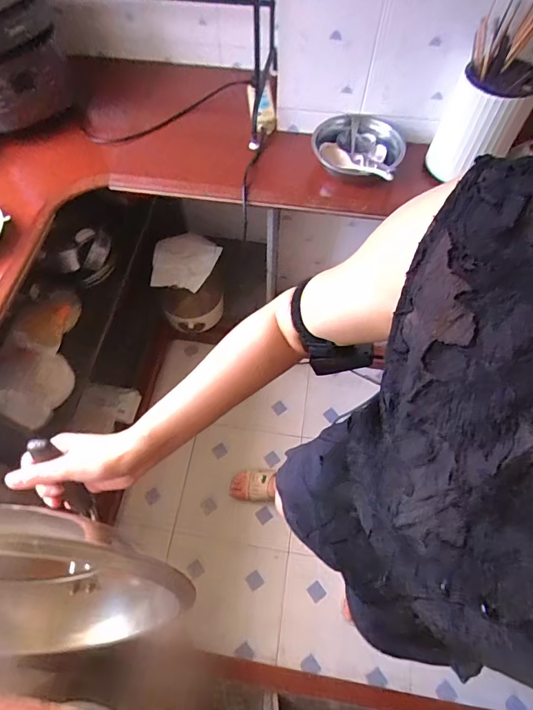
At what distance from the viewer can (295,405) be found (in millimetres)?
1510

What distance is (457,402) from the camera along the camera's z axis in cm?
24.4

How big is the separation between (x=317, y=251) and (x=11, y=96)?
2.976 feet

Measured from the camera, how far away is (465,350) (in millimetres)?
229

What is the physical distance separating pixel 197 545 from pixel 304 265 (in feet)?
3.17

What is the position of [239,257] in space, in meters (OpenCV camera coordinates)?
(-0.104, -0.379, 1.632)

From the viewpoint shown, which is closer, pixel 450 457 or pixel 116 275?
pixel 450 457

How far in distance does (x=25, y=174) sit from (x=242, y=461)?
1.06 meters

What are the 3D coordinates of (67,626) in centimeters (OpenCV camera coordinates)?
(-21.2, 28.8, 44.9)

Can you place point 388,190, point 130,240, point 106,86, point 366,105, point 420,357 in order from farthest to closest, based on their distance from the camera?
1. point 130,240
2. point 106,86
3. point 388,190
4. point 366,105
5. point 420,357

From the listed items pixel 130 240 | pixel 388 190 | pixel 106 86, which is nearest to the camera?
pixel 388 190

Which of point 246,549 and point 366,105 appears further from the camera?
point 246,549

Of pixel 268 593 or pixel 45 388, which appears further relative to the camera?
pixel 268 593

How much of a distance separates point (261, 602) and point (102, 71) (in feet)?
5.27

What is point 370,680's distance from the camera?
114.4cm

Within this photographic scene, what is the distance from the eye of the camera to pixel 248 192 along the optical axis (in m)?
0.97

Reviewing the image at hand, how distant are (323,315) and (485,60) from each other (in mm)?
776

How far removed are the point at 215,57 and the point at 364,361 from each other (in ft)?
3.69

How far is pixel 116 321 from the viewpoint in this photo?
1.57 meters

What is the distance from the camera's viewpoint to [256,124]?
3.309 ft

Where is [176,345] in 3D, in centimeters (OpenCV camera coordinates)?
(-34.6, -3.8, 161.6)

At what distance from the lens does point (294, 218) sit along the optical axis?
3.972 feet

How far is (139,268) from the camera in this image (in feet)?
5.10
